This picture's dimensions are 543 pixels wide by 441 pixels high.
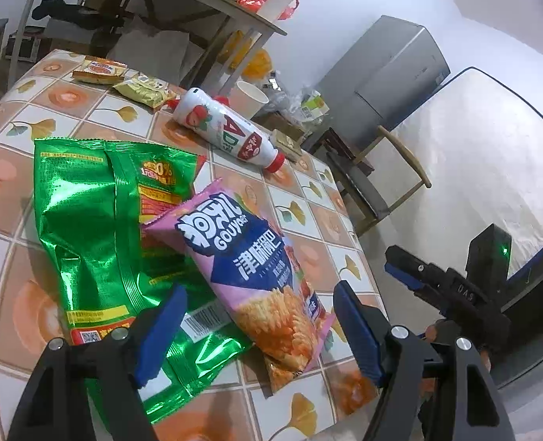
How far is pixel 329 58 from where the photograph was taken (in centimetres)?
191.0

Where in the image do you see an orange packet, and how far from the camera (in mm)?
(101, 70), 277 mm

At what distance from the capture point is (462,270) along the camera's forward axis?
107.7 centimetres

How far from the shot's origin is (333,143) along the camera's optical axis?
1.483 meters

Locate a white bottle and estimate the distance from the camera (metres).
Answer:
(224, 127), 0.345 metres

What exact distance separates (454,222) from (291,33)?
6.554ft

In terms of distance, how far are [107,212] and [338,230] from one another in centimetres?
40.9

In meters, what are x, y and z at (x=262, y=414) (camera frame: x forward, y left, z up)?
(0.155, 0.006, -0.162)

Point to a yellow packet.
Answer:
(141,88)

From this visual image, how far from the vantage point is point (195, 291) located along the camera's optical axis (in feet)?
0.617

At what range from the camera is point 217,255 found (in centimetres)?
16.6

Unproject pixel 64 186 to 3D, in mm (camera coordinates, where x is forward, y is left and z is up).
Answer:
(115, 136, 23)

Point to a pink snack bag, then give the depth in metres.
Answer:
[257, 272], 0.184 metres

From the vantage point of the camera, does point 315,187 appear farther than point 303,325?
Yes

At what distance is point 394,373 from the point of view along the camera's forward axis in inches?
2.24

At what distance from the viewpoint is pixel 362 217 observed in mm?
1771

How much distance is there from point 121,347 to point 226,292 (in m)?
0.104

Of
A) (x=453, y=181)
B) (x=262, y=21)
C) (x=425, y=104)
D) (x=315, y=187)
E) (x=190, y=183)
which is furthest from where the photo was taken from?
(x=425, y=104)

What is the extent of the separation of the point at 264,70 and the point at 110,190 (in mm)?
1834

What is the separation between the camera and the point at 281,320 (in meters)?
0.176

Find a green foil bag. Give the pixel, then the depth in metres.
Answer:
(102, 241), 0.145 metres

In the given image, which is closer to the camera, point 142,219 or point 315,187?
point 142,219
